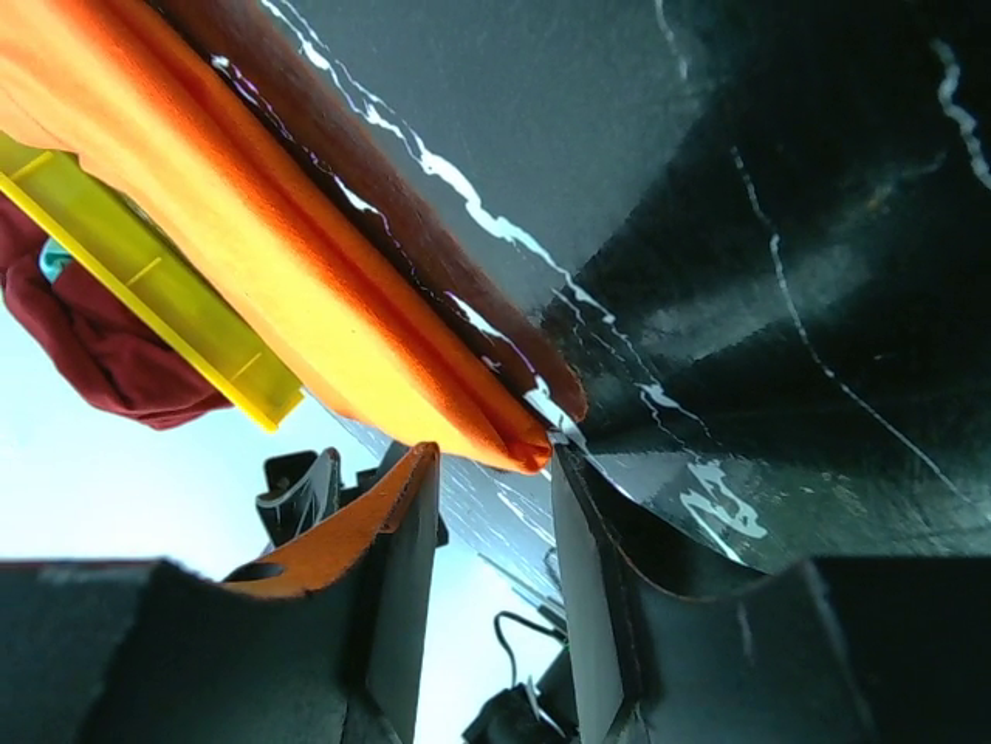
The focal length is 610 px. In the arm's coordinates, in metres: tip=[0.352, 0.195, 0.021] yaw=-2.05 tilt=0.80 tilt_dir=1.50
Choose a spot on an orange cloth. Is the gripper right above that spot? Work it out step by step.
Orange cloth: pixel (101, 84)
Going straight down, the gripper lands at: (494, 457)
Offset right in the image ≈ -0.100 m
Offset up in the image ≈ 0.056 m
Image right, in the arm's axes = (cos(yaw), sin(yaw)) = (cos(-2.05), sin(-2.05)) = (-0.461, -0.887)
Image up, in the arm's axes = (-sin(yaw), cos(yaw)) = (0.887, -0.461)
Move = offset right · image right + offset up · image up = -0.100 · (-0.461, -0.887) + 0.056 · (0.887, -0.461) = (0.096, 0.063) m
New position = tip + move = (0.352, 0.195) + (0.096, 0.063) = (0.448, 0.258) m
Distance to move = √(0.096² + 0.063²) = 0.115 m
Lined up (within 0.02 m)? 0.115 ≥ 0.02, so no
